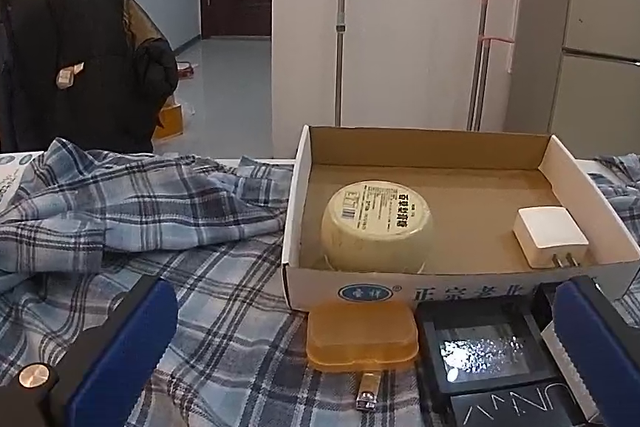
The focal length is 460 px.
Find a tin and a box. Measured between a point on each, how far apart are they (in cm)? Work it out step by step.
Tin: at (376, 225), depth ≈ 27.4 cm
Box: at (463, 291), depth ≈ 25.8 cm
Offset in the image plane ≈ 6.5 cm
Depth offset = 27.4 − 25.8 = 1.6 cm
Distance = √(offset in the image plane² + depth offset²) = √(6.5² + 1.6²) = 6.7 cm
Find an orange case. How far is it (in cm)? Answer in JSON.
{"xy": [361, 336], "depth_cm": 22.7}
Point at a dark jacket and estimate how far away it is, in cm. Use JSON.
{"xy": [79, 61], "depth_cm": 117.9}
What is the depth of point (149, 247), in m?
0.290
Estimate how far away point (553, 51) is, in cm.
129.7
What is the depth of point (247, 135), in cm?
225.4
